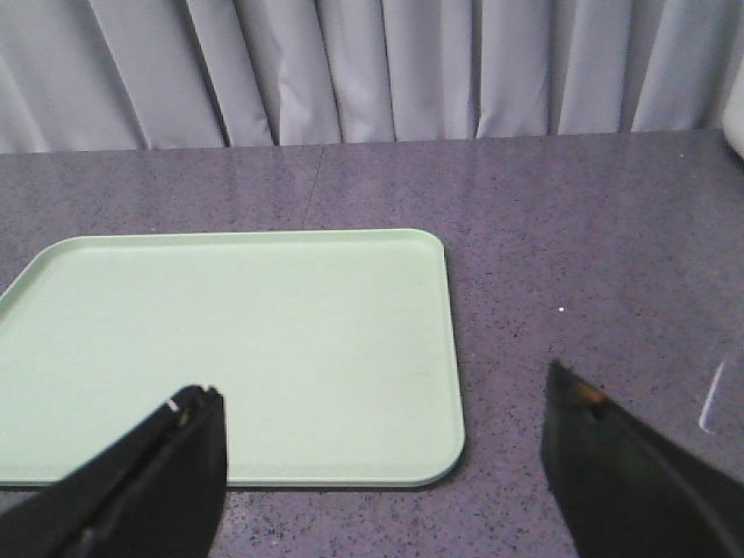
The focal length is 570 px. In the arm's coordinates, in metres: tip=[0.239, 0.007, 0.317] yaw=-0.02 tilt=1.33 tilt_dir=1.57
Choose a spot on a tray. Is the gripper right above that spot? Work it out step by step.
Tray: pixel (319, 330)
Where the gripper would land: below the image
Error right in the image ~ -0.061 m
Error up in the image ~ 0.258 m
Image right, in the arm's axes = (cos(yaw), sin(yaw)) = (cos(-0.02), sin(-0.02)) = (1.000, -0.020)
Image up, in the arm's axes = (-sin(yaw), cos(yaw)) = (0.020, 1.000)
Move = error right * image right + error up * image up = -0.061 * (1.000, -0.020) + 0.258 * (0.020, 1.000) = (-0.056, 0.259) m
New position = tip + move = (0.239, 0.007) + (-0.056, 0.259) = (0.183, 0.266) m
Distance to move = sqrt((-0.056)**2 + 0.259**2) = 0.265 m
Lined up (within 0.02 m)? 0.265 >= 0.02, so no
